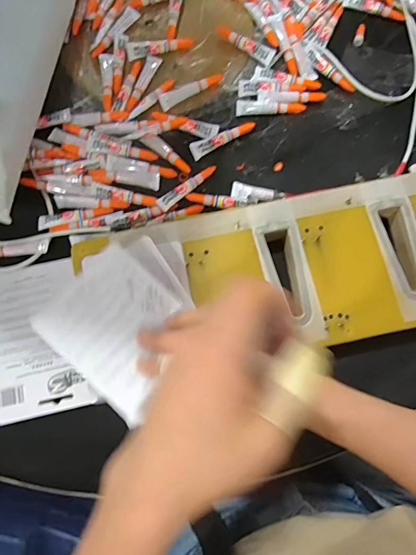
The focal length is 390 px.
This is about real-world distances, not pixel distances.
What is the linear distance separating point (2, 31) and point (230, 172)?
289 mm

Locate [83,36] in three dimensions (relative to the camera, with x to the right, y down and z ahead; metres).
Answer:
(-0.167, -0.322, 0.521)

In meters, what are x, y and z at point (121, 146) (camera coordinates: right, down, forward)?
(-0.108, -0.163, 0.485)

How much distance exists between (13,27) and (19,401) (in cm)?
40.4

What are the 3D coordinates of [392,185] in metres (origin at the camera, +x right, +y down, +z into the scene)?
(0.209, -0.104, 0.441)

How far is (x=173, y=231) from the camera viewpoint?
428mm

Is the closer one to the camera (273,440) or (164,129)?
(273,440)

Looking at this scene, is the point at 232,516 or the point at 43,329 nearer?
the point at 43,329

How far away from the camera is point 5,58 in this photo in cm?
42.4

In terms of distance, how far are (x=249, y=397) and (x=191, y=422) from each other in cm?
3.0

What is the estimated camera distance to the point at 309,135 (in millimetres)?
493

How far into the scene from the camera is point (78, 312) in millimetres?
364

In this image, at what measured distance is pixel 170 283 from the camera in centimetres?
39.3

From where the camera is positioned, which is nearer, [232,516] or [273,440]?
[273,440]

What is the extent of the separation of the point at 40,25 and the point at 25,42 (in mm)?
28

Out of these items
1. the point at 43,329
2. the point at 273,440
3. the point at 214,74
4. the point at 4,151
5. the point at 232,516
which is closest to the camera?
the point at 273,440

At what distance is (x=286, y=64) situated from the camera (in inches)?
20.29

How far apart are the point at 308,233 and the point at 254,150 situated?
139 millimetres

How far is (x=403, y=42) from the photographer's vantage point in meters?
0.521

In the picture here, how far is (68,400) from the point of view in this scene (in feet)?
1.382

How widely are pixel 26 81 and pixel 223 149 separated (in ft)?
0.783

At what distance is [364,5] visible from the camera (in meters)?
0.527

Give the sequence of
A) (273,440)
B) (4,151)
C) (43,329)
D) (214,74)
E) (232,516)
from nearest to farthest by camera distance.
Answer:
(273,440) → (43,329) → (4,151) → (232,516) → (214,74)
